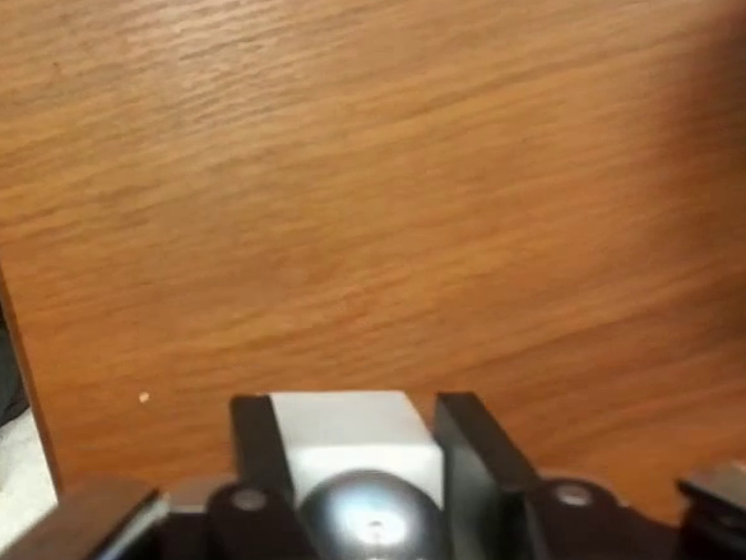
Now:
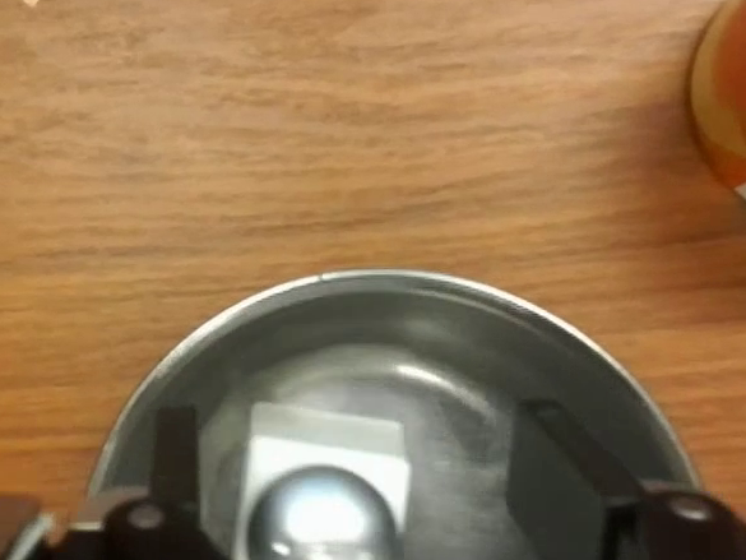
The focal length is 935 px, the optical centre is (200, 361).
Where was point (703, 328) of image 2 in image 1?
out of view
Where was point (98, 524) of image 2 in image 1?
on the gripper
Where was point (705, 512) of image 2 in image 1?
on the gripper
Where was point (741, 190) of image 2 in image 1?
out of view
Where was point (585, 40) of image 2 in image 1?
out of view
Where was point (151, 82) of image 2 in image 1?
out of view
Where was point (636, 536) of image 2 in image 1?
on the gripper
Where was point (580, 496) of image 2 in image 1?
on the gripper
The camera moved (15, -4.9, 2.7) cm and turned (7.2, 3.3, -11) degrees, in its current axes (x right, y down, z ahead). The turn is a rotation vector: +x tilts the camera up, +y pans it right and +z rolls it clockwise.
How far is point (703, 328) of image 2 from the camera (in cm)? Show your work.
Same point in image 1: out of view, so can't triangulate
Estimated depth ~ 23.3 cm
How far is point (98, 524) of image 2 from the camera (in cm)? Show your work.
Same point in image 1: it moves with the camera, so can't triangulate
Estimated depth ~ 12.9 cm
